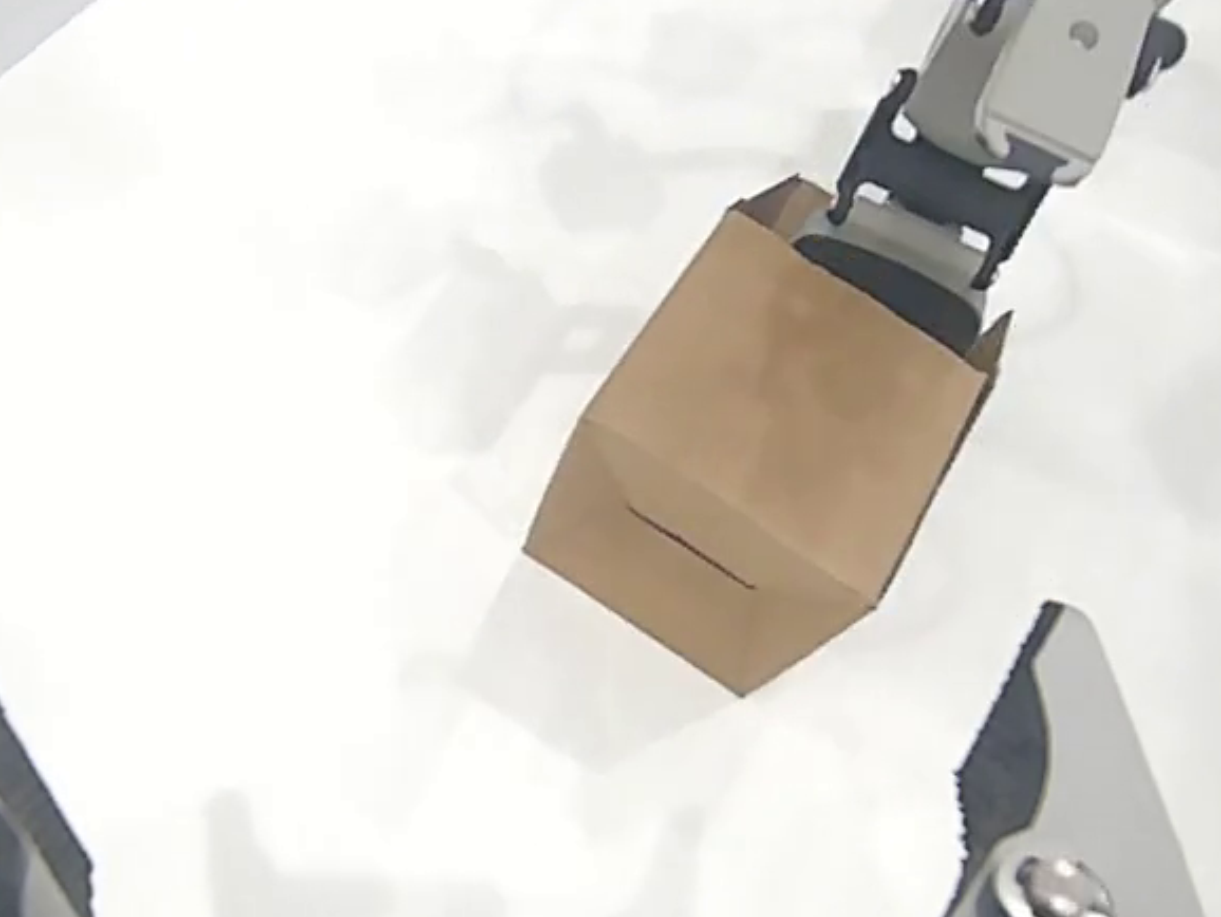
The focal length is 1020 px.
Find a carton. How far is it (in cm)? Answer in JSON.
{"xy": [738, 453], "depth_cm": 23.8}
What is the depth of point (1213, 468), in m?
0.374
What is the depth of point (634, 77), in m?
0.390
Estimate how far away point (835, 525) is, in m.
0.235
